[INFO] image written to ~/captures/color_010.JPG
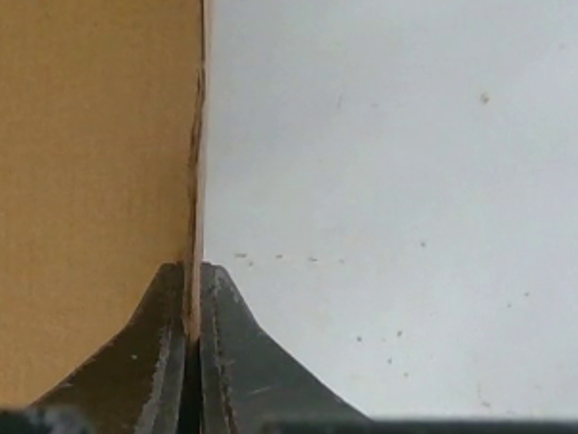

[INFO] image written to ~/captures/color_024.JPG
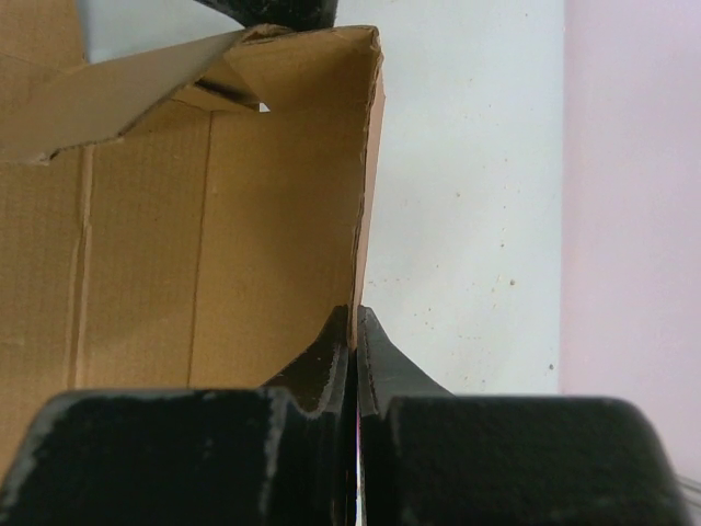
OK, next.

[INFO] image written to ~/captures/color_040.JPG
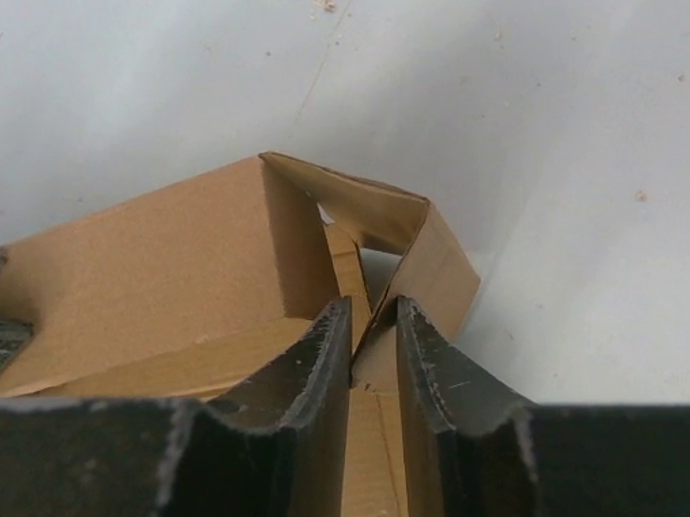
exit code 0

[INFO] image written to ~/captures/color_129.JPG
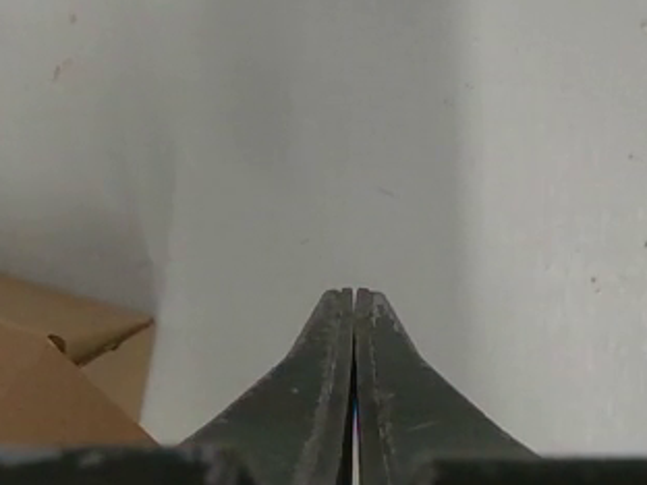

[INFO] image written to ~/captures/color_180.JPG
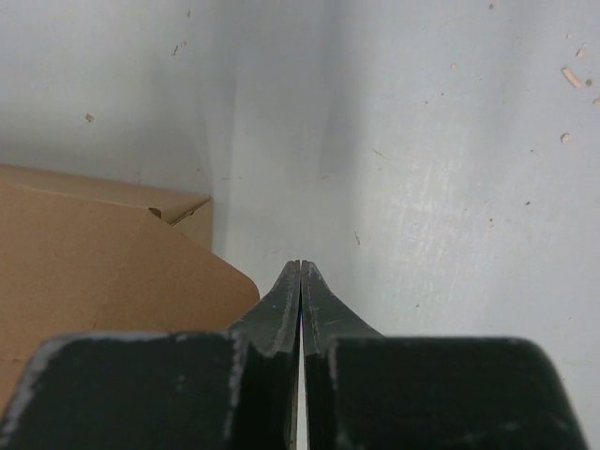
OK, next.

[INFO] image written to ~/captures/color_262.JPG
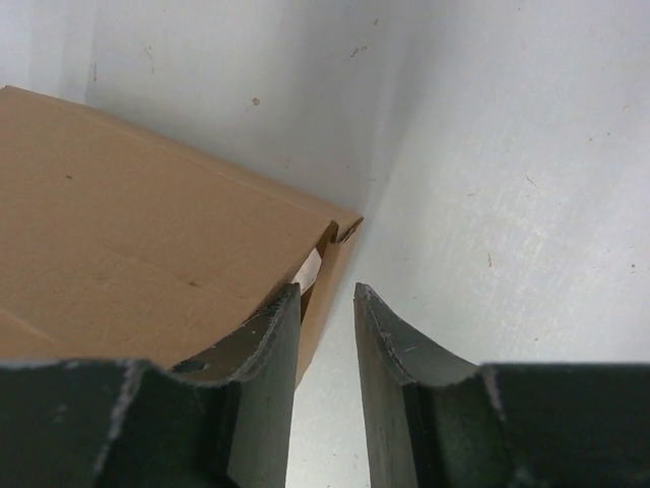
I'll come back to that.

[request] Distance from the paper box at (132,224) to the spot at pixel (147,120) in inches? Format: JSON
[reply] {"result_in": 4.0}
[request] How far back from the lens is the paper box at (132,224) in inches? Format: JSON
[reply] {"result_in": 6.2}
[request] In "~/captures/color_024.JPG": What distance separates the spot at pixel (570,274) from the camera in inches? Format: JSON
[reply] {"result_in": 24.9}
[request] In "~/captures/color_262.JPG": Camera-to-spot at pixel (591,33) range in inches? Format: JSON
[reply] {"result_in": 6.6}
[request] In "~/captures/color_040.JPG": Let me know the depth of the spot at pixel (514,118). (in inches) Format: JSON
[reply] {"result_in": 9.2}
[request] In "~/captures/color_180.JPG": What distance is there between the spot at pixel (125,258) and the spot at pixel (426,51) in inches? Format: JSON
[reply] {"result_in": 5.6}
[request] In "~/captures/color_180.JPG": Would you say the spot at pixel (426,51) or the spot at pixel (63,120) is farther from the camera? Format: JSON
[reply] {"result": "spot at pixel (63,120)"}
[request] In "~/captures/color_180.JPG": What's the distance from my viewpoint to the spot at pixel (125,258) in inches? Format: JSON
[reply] {"result_in": 5.1}
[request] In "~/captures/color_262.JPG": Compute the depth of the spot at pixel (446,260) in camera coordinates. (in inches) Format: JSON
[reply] {"result_in": 7.9}
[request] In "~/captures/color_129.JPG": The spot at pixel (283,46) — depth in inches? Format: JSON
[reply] {"result_in": 8.8}
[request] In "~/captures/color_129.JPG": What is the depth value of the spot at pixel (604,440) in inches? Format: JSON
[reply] {"result_in": 8.4}
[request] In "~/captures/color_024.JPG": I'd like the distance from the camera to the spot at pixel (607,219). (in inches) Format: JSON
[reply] {"result_in": 22.4}
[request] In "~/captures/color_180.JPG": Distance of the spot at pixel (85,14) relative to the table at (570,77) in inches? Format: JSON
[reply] {"result_in": 8.3}
